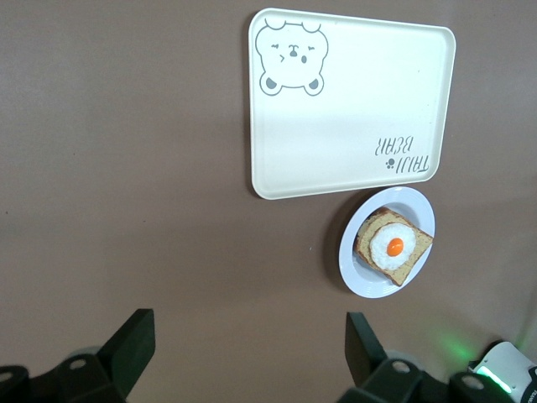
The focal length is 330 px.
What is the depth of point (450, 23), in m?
0.555
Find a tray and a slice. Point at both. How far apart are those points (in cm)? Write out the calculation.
Tray: at (349, 91), depth ≈ 51.6 cm
Slice: at (377, 224), depth ≈ 57.8 cm
Difference across the image ≈ 22.4 cm
Depth difference = 57.8 - 51.6 = 6.2 cm
Straight-line distance = sqrt(difference across the image^2 + depth difference^2) = sqrt(22.4^2 + 6.2^2) = 23.2 cm
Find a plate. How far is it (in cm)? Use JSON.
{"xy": [367, 283], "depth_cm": 61.2}
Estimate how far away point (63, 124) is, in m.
0.389
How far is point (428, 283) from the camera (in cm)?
72.0
